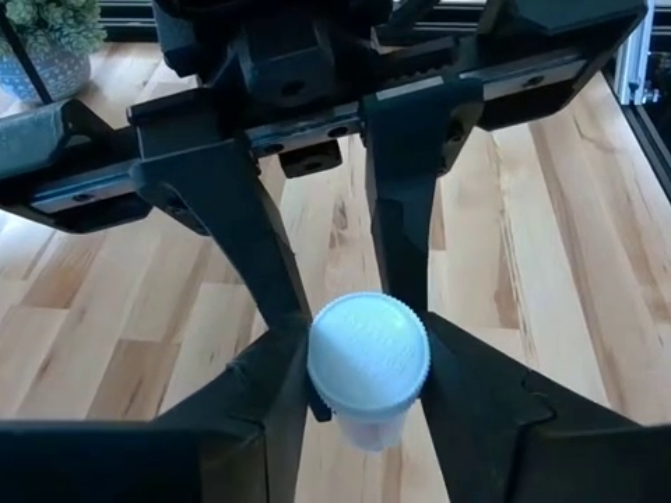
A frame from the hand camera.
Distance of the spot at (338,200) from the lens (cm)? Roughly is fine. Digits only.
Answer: 38
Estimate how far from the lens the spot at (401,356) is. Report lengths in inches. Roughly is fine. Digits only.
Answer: 4
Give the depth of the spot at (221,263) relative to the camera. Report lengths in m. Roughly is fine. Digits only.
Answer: 0.34
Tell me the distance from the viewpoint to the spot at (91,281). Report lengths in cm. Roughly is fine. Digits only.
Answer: 33
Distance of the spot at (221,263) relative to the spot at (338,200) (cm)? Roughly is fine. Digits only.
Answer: 11
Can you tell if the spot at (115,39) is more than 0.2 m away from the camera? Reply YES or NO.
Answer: YES
